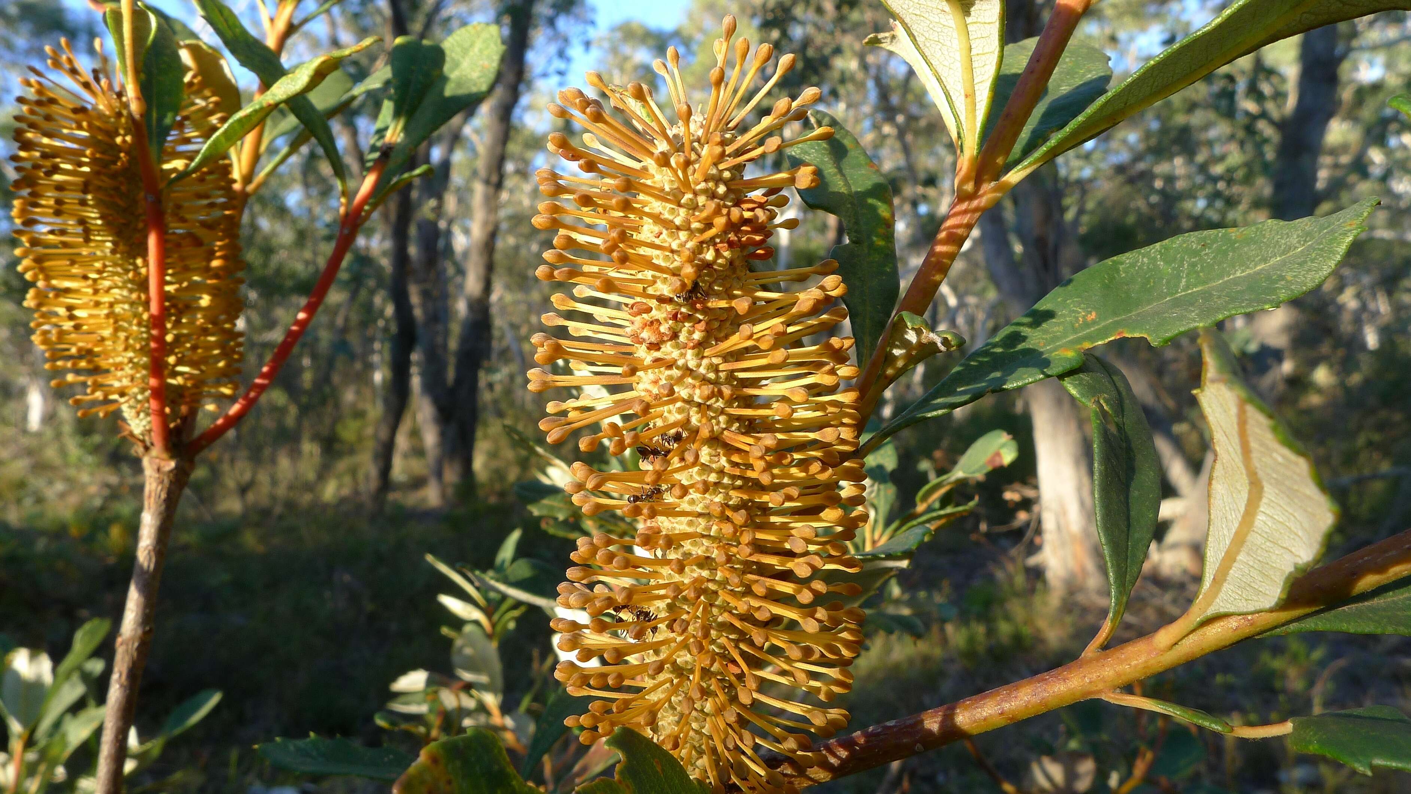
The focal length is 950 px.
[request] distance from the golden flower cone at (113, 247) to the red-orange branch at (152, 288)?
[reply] 0.9 inches
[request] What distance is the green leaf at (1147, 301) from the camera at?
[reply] 6.9 inches
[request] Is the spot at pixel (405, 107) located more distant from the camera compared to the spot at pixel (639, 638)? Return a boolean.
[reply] true
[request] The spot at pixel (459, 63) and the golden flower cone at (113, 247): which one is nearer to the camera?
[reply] the golden flower cone at (113, 247)
